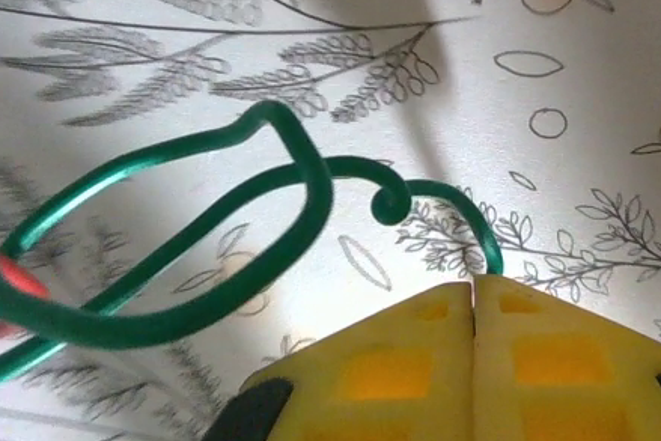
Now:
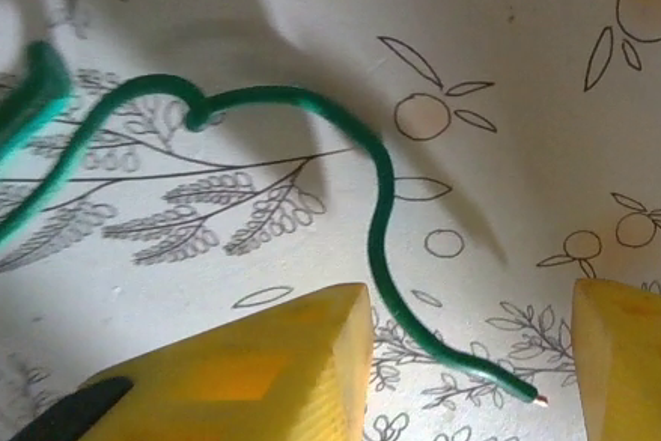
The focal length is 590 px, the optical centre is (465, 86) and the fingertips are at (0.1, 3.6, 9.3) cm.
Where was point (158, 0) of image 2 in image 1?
out of view
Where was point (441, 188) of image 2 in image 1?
[554, 66]
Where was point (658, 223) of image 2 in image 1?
out of view
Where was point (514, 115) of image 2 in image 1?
out of view
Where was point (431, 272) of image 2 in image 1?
[531, 153]
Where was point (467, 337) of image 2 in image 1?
[555, 224]
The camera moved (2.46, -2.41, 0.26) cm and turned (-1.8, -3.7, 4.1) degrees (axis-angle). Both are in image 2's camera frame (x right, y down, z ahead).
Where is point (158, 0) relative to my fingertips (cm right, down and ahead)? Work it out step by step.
In image 1: out of view, so can't triangulate
Depth ≈ 8.5 cm
Right of the camera = (x − centre x) × depth / focal length = (158 − 465) × 8.5 / 590 = -4.4 cm
Down from the camera = (y − centre y) × depth / focal length = (0 − 86) × 8.5 / 590 = -1.2 cm
From the fingertips = (right, down, depth) − fingertips = (-4.4, -1.2, 8.5) − (0.1, 3.6, 9.3) = (-4.5, -4.8, -0.8) cm
Between the fingers? no
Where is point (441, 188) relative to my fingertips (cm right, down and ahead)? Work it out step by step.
In image 1: (554, 66)
Lens distortion: small
Corrected for the turn = (554, 66) rotated by (1.8, 3.7, -4.1) degrees = (591, 39)
Shift in x = 591 − 441 = 150 px
Pixels from centre = 591 − 465 = 126 px
Depth = (focal length × move right − pixels from centre × move ahead) / shift = (590 × 2.46 − 126 × 0.26) / 150 = (1451.4 − 32.76) / 150 = 1418.64 / 150 = 9.5 cm
Right of the camera = (x − centre x) × depth / focal length = (441 − 465) × 9.5 / 590 = -0.4 cm
Down from the camera = (y − centre y) × depth / focal length = (188 − 86) × 9.5 / 590 = 1.6 cm
From the fingertips = (right, down, depth) − fingertips = (-0.4, 1.6, 9.5) − (0.1, 3.6, 9.3) = (-0.5, -2.0, 0.2) cm
Between the fingers? maybe
